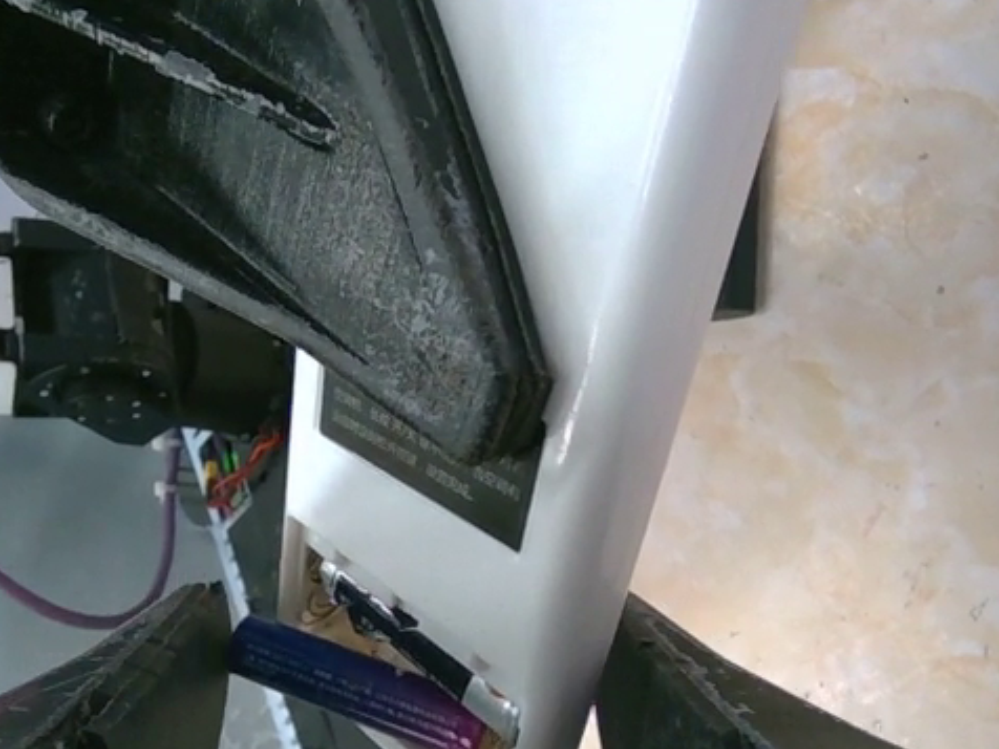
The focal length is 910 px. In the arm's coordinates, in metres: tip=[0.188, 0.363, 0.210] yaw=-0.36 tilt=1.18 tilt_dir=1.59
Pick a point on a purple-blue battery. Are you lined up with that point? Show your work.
Purple-blue battery: at (280, 655)
Where the gripper would land, going straight down: (402, 603)
Error right in the picture: about -0.007 m
Error up in the picture: about -0.008 m
Picture right, in the arm's axes = (cos(yaw), sin(yaw)) = (cos(-0.36), sin(-0.36)) = (0.936, -0.352)
Picture up, in the arm's axes = (-sin(yaw), cos(yaw)) = (0.352, 0.936)
Move = error right * picture right + error up * picture up = -0.007 * (0.936, -0.352) + (-0.008) * (0.352, 0.936) = (-0.009, -0.005) m
Goal = tip + move = (0.188, 0.363) + (-0.009, -0.005) = (0.179, 0.358) m
Distance to move = sqrt((-0.009)^2 + (-0.005)^2) = 0.010 m
Lined up (within 0.02 m)? 0.010 < 0.02, so yes
